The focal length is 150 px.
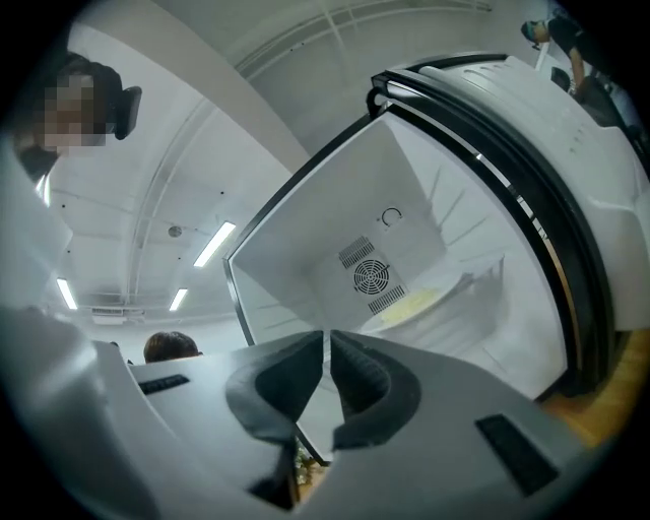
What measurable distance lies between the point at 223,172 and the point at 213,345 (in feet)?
14.30

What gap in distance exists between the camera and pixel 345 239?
0.39m

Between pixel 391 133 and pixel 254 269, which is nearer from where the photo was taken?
pixel 391 133

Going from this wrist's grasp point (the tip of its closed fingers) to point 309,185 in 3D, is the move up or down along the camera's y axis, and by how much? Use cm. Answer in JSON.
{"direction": "up", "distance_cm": 16.4}

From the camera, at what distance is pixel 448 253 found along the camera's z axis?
10.59 inches

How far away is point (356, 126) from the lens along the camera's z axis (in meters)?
0.18

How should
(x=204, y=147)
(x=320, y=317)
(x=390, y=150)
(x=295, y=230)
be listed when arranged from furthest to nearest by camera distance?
1. (x=204, y=147)
2. (x=320, y=317)
3. (x=295, y=230)
4. (x=390, y=150)

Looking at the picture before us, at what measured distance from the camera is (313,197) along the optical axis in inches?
9.47

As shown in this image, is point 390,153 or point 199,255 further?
point 199,255

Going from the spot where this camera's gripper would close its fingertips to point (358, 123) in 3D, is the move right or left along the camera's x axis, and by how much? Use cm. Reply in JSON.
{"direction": "right", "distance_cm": 5.6}

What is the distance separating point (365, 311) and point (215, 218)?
319.2cm

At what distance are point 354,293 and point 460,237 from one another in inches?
9.89

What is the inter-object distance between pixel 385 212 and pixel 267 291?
32.5cm

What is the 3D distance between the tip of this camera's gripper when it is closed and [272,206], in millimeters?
201

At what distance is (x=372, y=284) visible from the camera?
0.34 metres

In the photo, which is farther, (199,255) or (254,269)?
(199,255)

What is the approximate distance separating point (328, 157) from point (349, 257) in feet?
0.79

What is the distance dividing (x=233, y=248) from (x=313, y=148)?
9.023 feet

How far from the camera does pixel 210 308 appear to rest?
13.058 feet

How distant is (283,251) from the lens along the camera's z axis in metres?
0.33

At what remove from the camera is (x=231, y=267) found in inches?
10.76

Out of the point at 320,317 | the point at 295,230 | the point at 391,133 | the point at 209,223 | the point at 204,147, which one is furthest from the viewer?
the point at 209,223

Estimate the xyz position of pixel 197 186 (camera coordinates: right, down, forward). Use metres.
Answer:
(-1.990, -1.138, 1.859)

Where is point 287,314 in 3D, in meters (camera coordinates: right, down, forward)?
(-0.079, 0.119, 0.313)

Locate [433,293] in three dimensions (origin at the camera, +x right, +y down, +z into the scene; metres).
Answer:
(0.231, 0.073, 0.283)

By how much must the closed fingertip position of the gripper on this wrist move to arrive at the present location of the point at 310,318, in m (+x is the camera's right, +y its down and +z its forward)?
(-0.028, 0.093, 0.254)

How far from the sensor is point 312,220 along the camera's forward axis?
0.950 feet
